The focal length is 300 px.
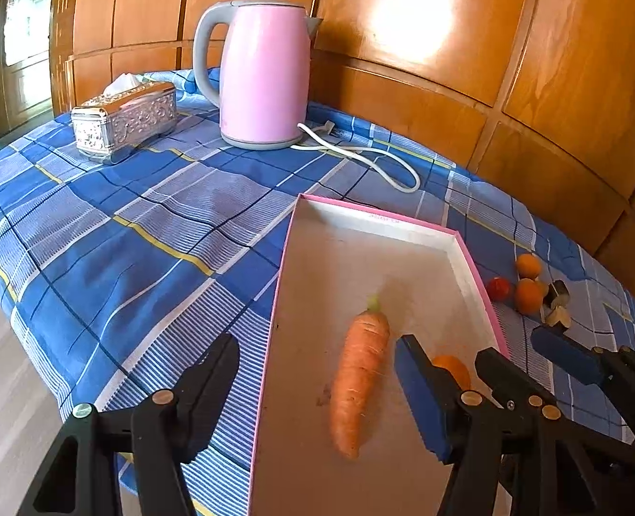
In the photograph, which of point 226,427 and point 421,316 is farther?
point 421,316

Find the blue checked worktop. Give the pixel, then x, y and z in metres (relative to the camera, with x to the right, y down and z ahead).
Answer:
(127, 238), at (-0.189, -0.020, 0.249)

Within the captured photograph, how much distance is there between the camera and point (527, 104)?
0.38 m

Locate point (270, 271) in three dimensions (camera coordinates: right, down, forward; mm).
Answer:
(-41, 12, 255)

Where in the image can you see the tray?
[462, 248]

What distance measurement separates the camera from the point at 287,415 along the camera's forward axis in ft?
0.54

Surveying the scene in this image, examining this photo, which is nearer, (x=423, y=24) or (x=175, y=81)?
(x=423, y=24)

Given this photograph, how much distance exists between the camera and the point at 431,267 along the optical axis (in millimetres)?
298

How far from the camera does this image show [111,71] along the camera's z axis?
0.68 metres

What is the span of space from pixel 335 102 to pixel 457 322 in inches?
18.92

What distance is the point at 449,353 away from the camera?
0.22m

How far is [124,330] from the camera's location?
6.89 inches

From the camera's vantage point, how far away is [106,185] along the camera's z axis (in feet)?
1.02

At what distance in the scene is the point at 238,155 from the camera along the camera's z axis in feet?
1.34

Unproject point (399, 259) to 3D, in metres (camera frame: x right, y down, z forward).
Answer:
(0.085, 0.002, 0.295)

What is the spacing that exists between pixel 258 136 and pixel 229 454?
1.355ft

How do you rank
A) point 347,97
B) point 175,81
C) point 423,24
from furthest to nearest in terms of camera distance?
point 175,81, point 347,97, point 423,24

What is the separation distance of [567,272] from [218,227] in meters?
0.54

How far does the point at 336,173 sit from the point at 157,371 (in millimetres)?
339
